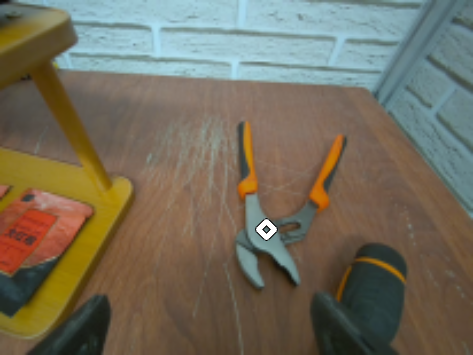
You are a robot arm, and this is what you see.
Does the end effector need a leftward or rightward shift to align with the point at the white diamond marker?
right
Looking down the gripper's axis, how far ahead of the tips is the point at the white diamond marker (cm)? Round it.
9
